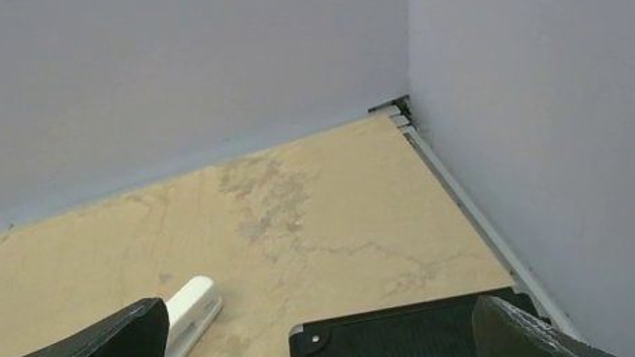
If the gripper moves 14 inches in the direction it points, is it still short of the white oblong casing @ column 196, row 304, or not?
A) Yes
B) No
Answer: B
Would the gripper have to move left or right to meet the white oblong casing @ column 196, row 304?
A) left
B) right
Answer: A
